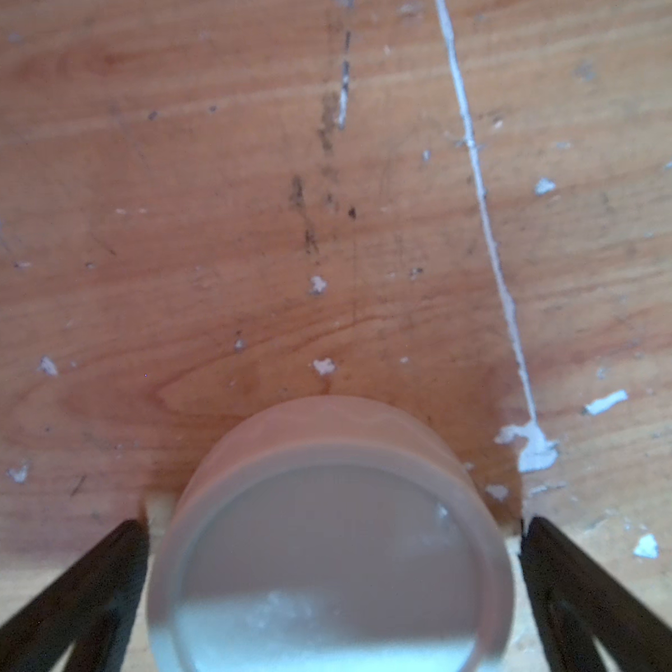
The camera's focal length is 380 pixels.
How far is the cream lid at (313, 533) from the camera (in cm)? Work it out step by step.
True size ≈ 6.8 cm
Edge pixels: (164, 533), (500, 533)
Apparent size = 500 − 164 = 336 px
Depth = focal length × true size / apparent size = 380 × 6.8 / 336 = 7.7 cm
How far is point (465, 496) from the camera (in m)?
0.076
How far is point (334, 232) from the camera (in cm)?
8.4
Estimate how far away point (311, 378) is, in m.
0.090
